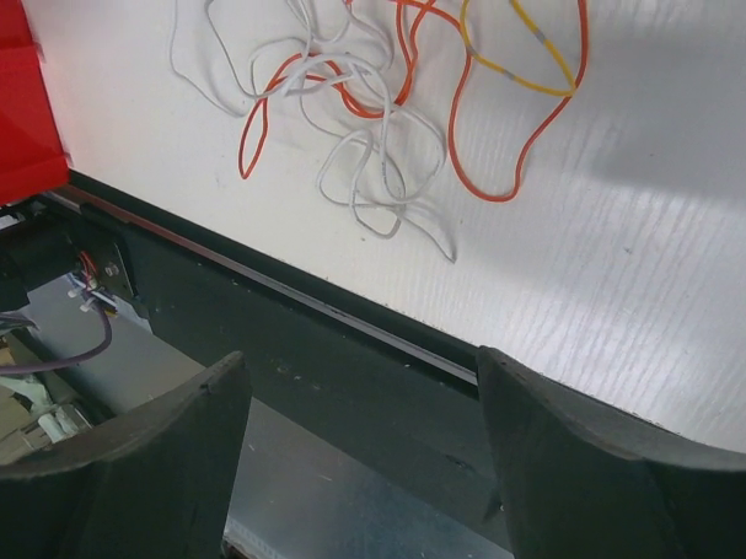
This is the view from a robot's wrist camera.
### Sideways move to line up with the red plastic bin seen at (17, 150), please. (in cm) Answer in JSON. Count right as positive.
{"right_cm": -28.0}

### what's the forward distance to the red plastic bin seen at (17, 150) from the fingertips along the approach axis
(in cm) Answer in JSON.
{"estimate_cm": 25.4}

